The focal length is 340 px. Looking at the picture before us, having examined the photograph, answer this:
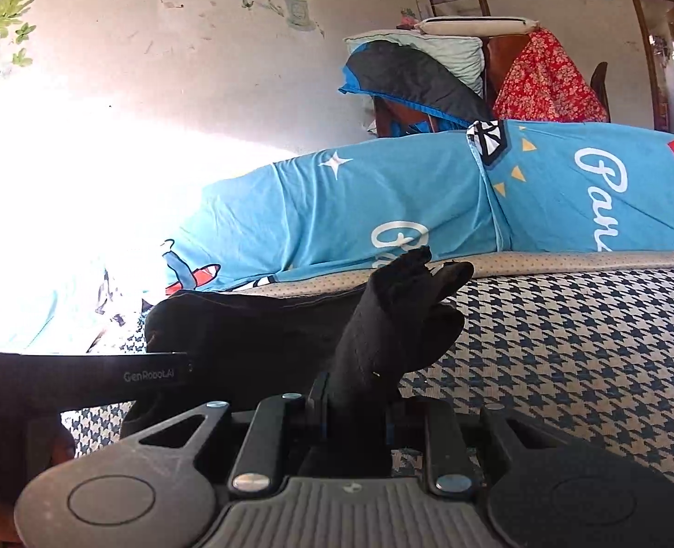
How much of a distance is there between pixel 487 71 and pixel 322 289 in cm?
112.6

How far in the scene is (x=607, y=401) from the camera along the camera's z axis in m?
0.195

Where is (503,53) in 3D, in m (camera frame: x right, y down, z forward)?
(0.575, -0.800, 0.940)

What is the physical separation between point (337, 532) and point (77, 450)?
40.2 centimetres

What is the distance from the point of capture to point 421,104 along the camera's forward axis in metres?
1.116

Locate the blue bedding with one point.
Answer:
[49, 297]

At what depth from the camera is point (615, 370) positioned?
21.3cm

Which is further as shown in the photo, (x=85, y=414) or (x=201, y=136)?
(x=201, y=136)

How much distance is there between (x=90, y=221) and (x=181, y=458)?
870mm

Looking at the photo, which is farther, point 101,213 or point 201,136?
point 201,136

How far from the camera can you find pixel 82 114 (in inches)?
24.54

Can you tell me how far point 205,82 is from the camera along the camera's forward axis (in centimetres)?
89.6

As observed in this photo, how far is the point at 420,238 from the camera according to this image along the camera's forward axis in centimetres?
42.8

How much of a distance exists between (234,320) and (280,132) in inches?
43.76

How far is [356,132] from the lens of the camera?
1.507 meters

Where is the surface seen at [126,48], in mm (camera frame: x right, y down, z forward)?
(-585, -635, 665)

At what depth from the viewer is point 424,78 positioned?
1.068 m

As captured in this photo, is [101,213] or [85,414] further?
[101,213]
